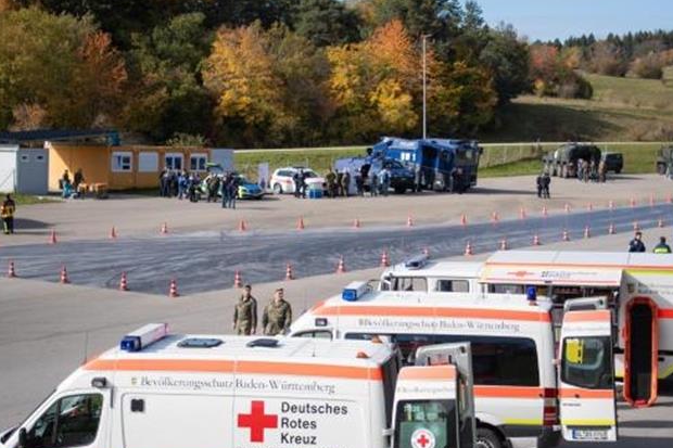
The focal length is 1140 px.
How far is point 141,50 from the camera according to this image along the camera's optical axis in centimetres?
7233

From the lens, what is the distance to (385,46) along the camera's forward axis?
77947mm

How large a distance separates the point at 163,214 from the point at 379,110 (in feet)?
107

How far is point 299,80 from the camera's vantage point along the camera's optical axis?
75300 mm

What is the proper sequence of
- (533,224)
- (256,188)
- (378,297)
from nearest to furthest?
(378,297)
(533,224)
(256,188)

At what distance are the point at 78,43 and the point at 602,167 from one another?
31.2m

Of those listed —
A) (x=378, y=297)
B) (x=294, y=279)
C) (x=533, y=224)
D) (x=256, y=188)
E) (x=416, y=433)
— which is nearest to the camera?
(x=416, y=433)

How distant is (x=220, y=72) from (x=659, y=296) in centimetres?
5763

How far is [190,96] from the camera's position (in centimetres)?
7199

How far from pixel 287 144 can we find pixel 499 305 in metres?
60.3

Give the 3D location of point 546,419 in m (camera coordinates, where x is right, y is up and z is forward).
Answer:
(2.62, -2.44, 14.16)

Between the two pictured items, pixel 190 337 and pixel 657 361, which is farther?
pixel 657 361

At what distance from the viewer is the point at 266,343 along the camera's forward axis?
12.0 m

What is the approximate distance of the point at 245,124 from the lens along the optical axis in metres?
74.0

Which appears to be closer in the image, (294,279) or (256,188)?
(294,279)

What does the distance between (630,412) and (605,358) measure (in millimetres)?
3538

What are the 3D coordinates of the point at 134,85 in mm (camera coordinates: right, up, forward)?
(-12223, 8425, 70014)

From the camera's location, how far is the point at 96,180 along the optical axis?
5458cm

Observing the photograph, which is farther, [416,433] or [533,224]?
[533,224]

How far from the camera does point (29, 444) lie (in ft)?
38.5

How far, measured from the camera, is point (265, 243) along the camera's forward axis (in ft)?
125

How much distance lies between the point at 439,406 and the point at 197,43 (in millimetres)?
66899

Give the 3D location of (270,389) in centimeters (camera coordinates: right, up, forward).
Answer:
(-63, -161, 1122)
